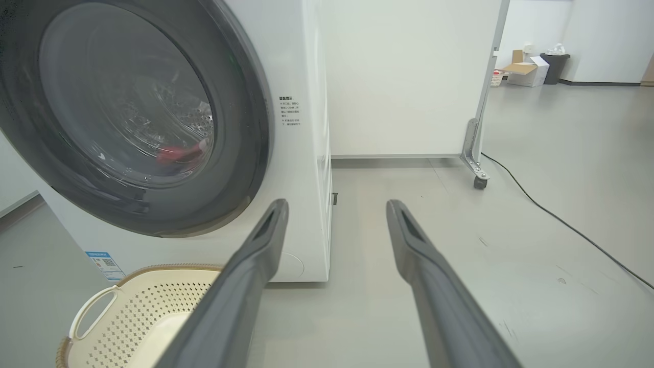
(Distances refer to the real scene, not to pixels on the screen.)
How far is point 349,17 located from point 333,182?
0.557 meters

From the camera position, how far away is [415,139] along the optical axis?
987 millimetres

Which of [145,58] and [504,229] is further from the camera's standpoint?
[504,229]

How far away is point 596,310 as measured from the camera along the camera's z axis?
1.616 feet

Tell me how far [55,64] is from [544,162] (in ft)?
4.948

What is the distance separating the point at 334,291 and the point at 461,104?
2.644ft

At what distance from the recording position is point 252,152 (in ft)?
1.184

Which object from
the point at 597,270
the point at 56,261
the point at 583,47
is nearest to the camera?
the point at 597,270

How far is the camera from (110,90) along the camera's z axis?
1.351 feet

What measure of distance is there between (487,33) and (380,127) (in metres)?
0.440

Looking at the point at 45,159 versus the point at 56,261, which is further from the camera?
the point at 56,261

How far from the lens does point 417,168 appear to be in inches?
42.42

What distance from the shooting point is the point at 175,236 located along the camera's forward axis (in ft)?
1.542

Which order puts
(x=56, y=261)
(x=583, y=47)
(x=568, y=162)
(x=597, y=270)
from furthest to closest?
(x=583, y=47), (x=568, y=162), (x=56, y=261), (x=597, y=270)

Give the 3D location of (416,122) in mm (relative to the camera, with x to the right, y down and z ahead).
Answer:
(345, -311, 951)

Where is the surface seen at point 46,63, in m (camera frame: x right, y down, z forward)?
(-0.409, -0.206, 0.344)

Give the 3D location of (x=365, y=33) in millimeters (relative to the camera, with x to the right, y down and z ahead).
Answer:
(128, -552, 802)

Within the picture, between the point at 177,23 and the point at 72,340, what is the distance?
1.570 feet

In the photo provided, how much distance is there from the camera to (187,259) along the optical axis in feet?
1.770

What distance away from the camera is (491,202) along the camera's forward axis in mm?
837

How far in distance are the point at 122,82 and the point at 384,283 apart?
64.4 centimetres

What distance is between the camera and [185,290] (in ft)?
1.684

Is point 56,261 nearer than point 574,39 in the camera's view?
Yes
